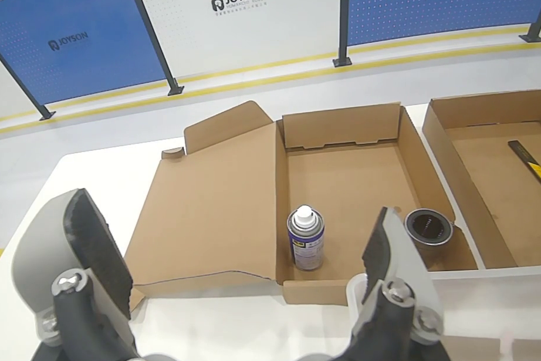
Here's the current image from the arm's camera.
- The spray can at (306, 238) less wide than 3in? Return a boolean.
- true
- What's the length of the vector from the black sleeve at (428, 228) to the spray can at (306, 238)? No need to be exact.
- 15cm
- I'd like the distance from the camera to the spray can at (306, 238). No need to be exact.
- 32cm
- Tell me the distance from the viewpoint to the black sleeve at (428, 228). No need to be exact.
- 33cm
